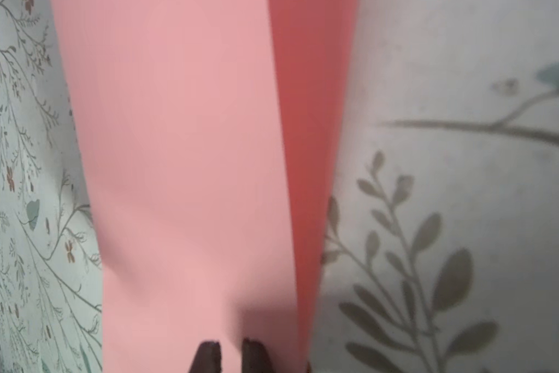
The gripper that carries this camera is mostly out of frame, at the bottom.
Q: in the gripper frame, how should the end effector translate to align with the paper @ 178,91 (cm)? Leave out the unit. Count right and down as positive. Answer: (-1.4, -5.7)
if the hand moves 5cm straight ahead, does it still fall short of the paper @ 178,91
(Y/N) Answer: N
